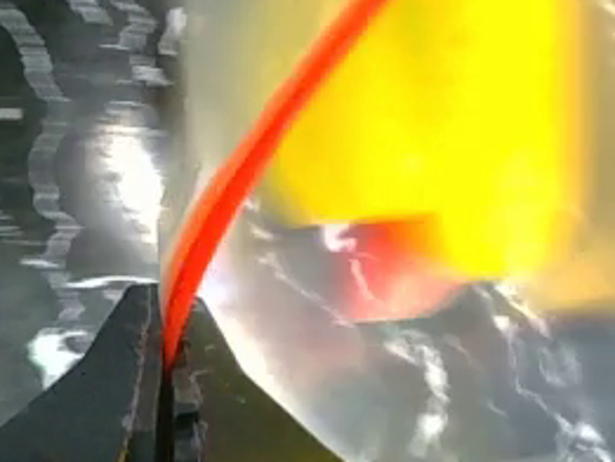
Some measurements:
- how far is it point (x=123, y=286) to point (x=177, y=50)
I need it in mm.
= 100
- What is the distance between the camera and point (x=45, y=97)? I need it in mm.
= 357
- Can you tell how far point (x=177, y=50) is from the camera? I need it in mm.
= 372
